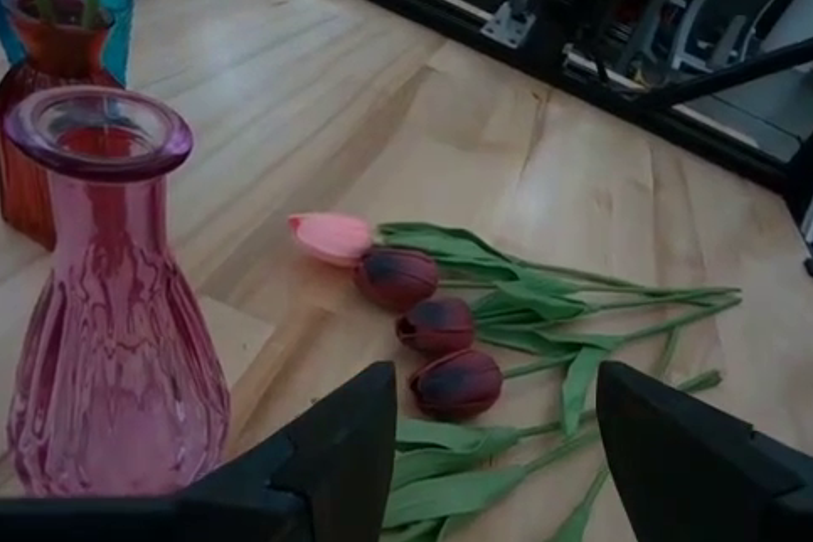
If a torch held at the camera lights two identical objects, which ends up lit more strongly, the green leaf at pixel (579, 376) or the red vase at pixel (64, 46)?
the red vase
With x counting up from the image's left edge, would assigning the green leaf's x to the red vase at pixel (64, 46) by mistake give an x that is too small or too large?
too large
If a divider is placed between the pink vase at pixel (116, 425) and the green leaf, on which side of it in the image does the pink vase at pixel (116, 425) end up, right or left?
left
Is there more horizontal room between the red vase at pixel (64, 46) and the right edge of the photo than between it and the left edge?
yes
Towing the red vase at pixel (64, 46) and the green leaf away from the lens together, is the green leaf the trailing one?
no
